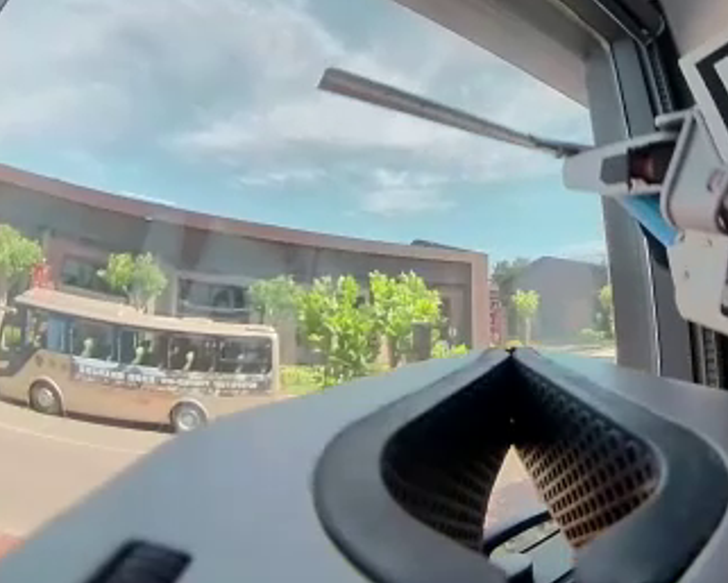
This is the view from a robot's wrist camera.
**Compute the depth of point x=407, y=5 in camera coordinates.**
around 381 millimeters

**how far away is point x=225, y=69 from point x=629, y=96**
around 621 millimeters

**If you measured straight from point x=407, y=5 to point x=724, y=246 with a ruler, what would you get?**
around 498 millimeters

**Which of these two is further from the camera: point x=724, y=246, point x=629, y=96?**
point x=629, y=96

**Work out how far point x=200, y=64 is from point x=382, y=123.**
around 241 millimeters

